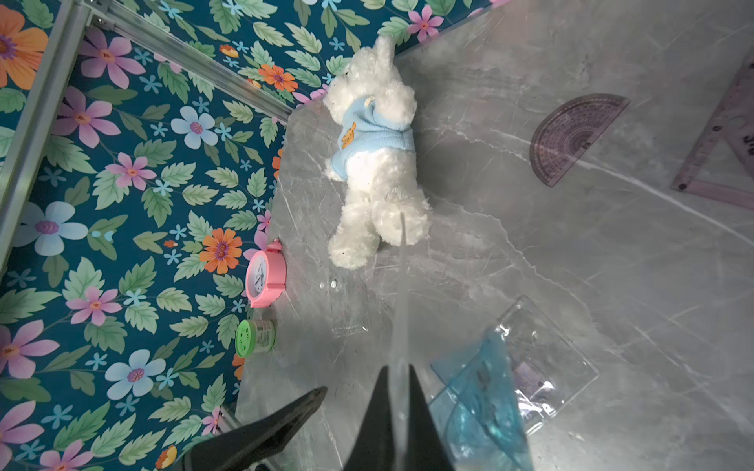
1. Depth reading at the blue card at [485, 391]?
28.7 cm
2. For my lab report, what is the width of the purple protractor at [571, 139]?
5.5 cm
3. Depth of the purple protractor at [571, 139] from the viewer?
28.0 cm
